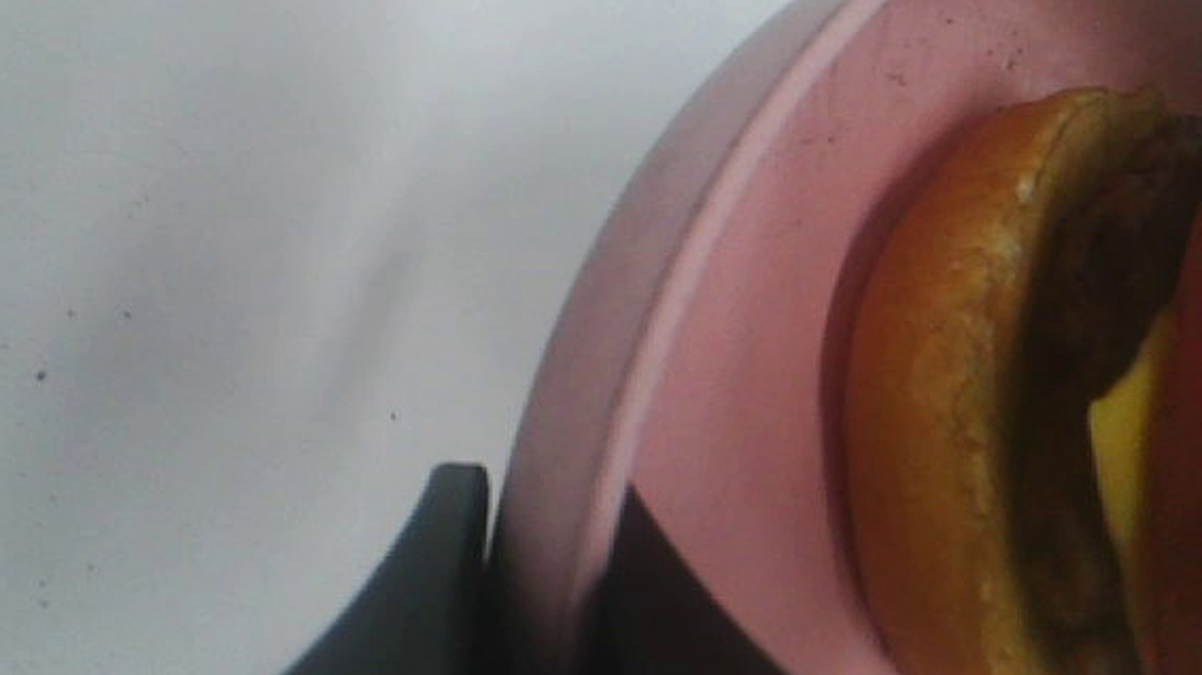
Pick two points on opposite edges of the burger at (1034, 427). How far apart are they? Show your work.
Actual size ≈ 3.6 cm
Opposite edges: (845, 412), (1141, 437)
Size in the image = √((1141 - 845)² + (437 - 412)²) = 297 px
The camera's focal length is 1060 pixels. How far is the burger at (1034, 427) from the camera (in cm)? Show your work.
Depth = focal length · actual size / size in the image = 1060 · 3.6 / 297 = 12.8 cm
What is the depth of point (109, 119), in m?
0.214
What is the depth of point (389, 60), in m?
0.250
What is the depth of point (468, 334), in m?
0.263
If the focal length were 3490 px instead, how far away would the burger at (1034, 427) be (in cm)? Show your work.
Depth = focal length · actual size / size in the image = 3490 · 3.6 / 297 = 42.3 cm
